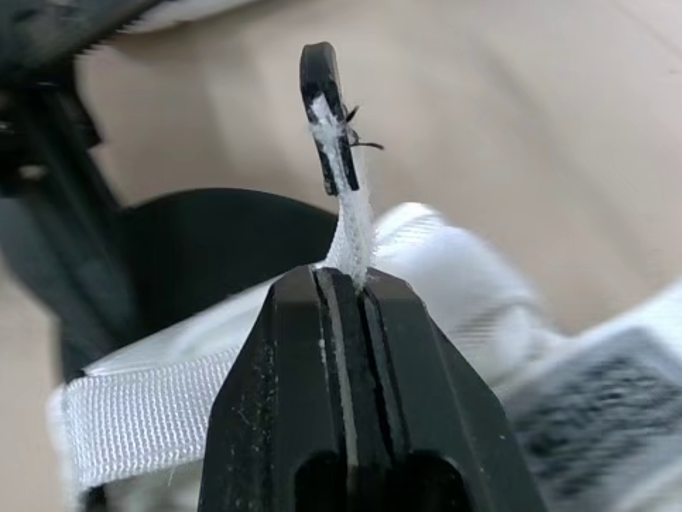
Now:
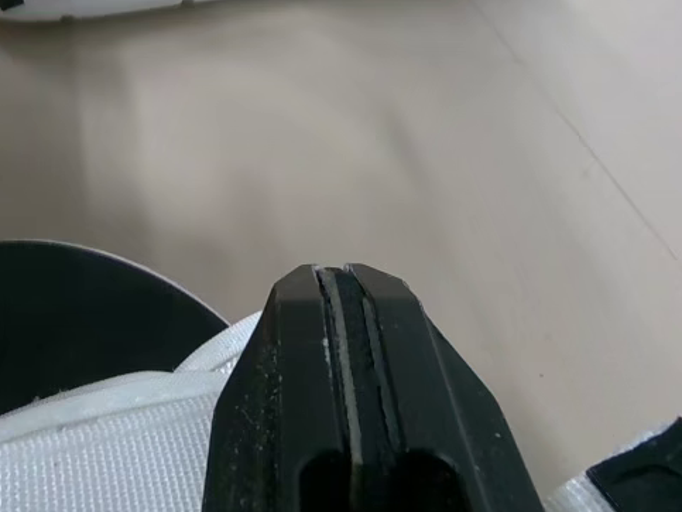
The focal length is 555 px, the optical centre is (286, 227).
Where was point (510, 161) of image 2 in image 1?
[594, 71]
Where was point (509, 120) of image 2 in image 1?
[587, 37]
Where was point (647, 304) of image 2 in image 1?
out of view
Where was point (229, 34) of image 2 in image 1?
[320, 10]
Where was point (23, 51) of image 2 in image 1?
[155, 55]
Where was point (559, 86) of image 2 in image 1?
out of view
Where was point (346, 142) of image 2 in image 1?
[439, 79]
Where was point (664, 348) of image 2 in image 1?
out of view
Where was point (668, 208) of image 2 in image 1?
out of view
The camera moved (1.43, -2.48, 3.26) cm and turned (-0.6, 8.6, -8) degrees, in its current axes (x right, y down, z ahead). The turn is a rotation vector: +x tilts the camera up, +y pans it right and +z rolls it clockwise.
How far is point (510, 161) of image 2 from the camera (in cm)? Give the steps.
In image 1: (594, 71)
Lens distortion: small
Corrected for the turn = (594, 71) rotated by (0.6, -8.6, 8) degrees = (511, 112)
Parallax in y = 112 − 161 = -49 px
Pixels from centre = 112 − 227 = -115 px
Depth = (focal length × move down − pixels from centre × move ahead) / parallax = (555 × (-2.48) − (-115) × 3.26) / (-49) = (-1376.4 − (-374.9)) / (-49) = -1001.5 / (-49) = 20.4 cm
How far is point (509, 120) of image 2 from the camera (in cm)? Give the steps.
In image 1: (587, 37)
Lens distortion: small
Corrected for the turn = (587, 37) rotated by (0.6, -8.6, 8) degrees = (509, 79)
Parallax in y = 79 − 120 = -41 px
Pixels from centre = 79 − 227 = -148 px
Depth = (focal length × move down − pixels from centre × move ahead) / parallax = (555 × (-2.48) − (-148) × 3.26) / (-41) = (-1376.4 − (-482.48)) / (-41) = -893.92 / (-41) = 21.8 cm
